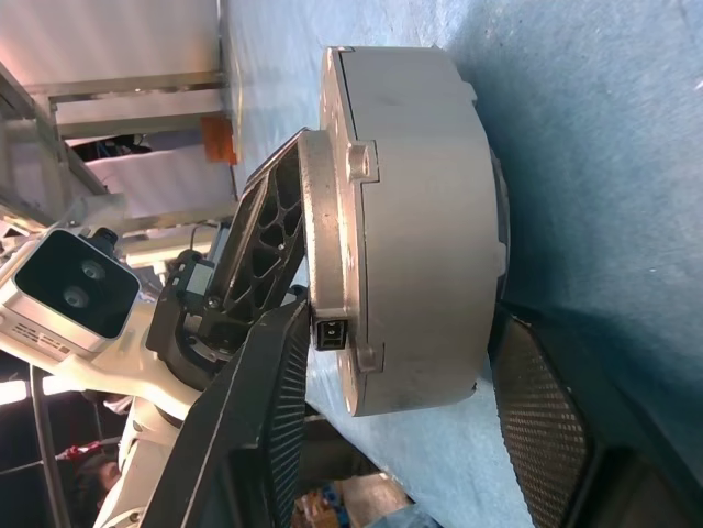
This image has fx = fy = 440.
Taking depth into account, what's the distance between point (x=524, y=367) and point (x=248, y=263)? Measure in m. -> 0.092m.
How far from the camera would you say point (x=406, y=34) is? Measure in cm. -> 14.7cm.
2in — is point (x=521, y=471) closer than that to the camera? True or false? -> False.
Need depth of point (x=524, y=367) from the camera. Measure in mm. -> 77mm.
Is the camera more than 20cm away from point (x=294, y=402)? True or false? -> False.
